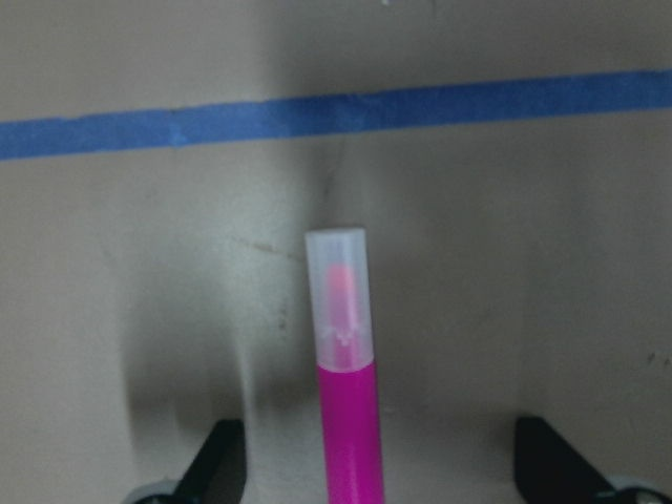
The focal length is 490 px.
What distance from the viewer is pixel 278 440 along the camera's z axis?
141mm

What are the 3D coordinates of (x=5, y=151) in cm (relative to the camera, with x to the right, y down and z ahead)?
(-9.0, -2.8, 13.1)

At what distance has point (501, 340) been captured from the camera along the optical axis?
13.7cm

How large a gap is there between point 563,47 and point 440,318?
7.9cm

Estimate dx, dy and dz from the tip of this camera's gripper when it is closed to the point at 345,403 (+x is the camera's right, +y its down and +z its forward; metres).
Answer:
(-0.010, -0.017, -0.028)

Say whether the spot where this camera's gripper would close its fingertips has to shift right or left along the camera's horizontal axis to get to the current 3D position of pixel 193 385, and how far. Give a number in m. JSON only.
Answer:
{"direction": "left", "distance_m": 0.054}

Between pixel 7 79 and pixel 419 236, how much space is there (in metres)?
0.117

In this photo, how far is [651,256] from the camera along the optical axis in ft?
0.440

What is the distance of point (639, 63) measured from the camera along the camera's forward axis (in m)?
0.127

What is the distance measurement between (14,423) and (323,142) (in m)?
0.121

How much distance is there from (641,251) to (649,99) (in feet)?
0.134

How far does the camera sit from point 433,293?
0.136 m

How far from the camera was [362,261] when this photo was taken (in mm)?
131

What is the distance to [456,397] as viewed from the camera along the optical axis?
0.458 ft

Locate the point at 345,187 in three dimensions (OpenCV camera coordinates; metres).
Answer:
(0.002, -0.018, 0.132)

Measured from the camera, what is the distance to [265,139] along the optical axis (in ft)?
0.427

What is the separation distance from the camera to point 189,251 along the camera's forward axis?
0.134 m

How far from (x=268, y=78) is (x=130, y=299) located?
7.1 centimetres

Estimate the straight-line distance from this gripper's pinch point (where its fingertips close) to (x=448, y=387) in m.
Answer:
0.034

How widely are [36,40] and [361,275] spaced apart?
105 millimetres

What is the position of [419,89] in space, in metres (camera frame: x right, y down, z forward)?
(0.021, -0.043, 0.128)
